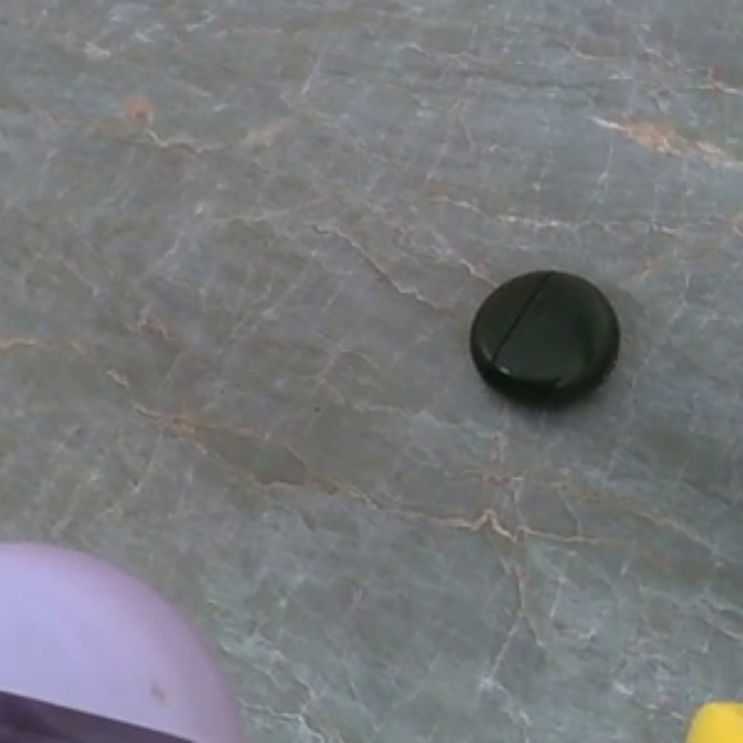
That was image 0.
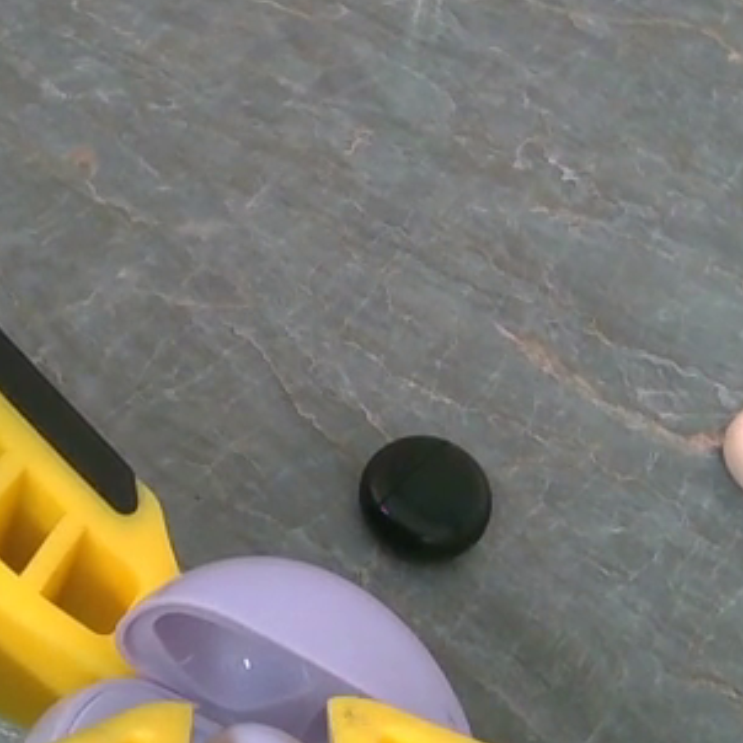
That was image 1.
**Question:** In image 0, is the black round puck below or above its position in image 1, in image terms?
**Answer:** Above.

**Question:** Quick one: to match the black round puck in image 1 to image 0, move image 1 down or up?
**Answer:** Up.

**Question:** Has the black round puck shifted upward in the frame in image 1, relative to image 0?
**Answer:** No.

